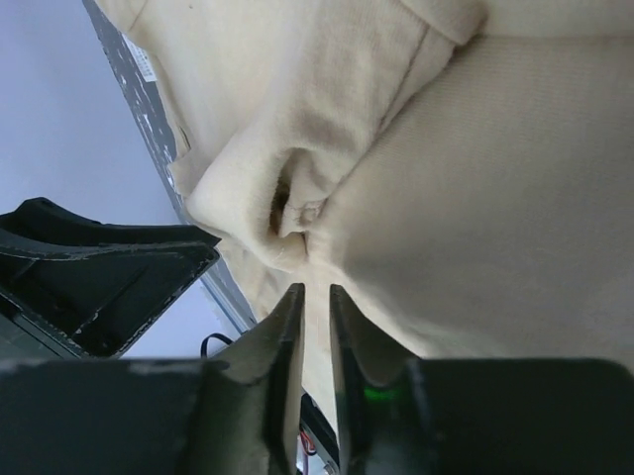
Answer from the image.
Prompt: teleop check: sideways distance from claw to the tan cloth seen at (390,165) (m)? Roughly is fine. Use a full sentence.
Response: The left-right offset of the tan cloth with respect to the end effector is 0.02 meters to the right.

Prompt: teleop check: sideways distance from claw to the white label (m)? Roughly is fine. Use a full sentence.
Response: The left-right offset of the white label with respect to the end effector is 0.11 meters to the left.

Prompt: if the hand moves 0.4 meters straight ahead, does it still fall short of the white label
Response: No

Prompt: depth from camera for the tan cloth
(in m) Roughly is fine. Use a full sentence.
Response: The estimated depth of the tan cloth from the camera is 0.10 meters.

